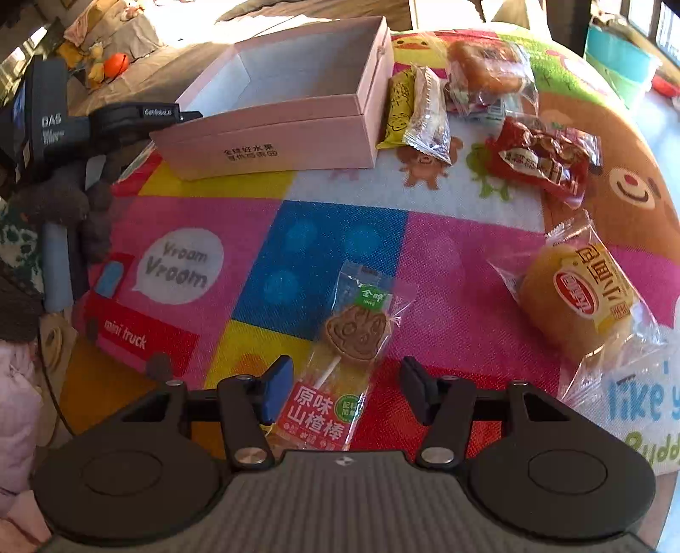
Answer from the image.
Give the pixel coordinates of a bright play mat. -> (x=446, y=272)
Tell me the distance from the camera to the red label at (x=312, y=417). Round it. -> 0.16 m
